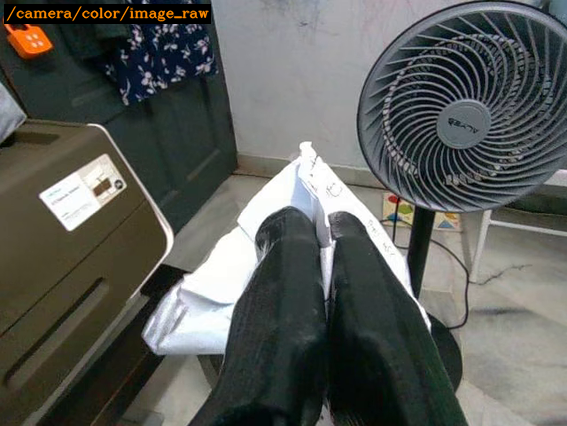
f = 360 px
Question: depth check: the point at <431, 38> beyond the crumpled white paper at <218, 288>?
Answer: yes

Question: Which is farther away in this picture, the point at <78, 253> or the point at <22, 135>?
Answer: the point at <22, 135>

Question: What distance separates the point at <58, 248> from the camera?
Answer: approx. 371 mm

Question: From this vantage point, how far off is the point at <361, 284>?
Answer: approx. 65 mm

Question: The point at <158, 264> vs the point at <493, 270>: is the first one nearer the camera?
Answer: yes

